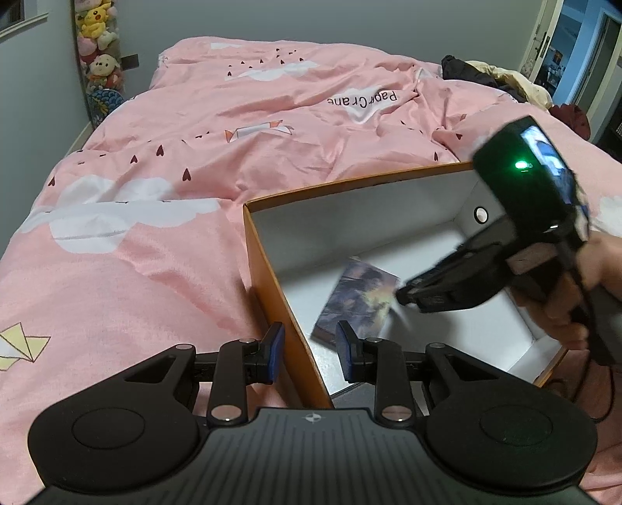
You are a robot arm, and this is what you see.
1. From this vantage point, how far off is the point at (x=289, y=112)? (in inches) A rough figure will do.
18 in
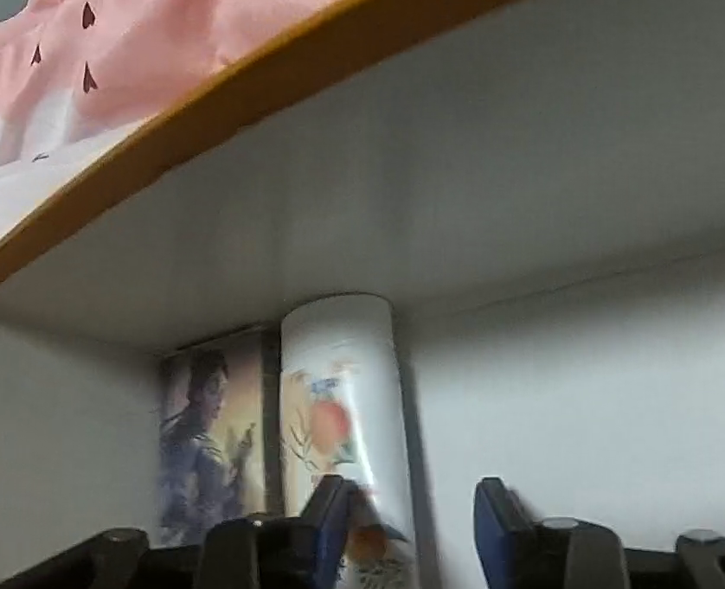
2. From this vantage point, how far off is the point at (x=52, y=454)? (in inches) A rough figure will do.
7 in
